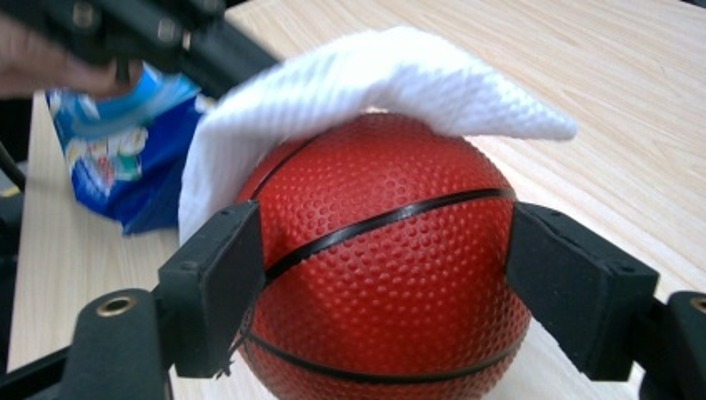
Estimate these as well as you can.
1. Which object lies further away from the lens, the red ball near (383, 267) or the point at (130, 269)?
the point at (130, 269)
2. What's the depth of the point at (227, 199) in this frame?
12.0cm
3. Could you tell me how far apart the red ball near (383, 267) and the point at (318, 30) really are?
38.3cm
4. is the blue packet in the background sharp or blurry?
a bit blurry
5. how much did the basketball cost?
i can't tell its price from the photo.
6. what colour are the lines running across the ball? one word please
black
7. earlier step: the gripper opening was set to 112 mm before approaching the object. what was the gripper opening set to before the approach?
112 mm
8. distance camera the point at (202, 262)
6.2cm
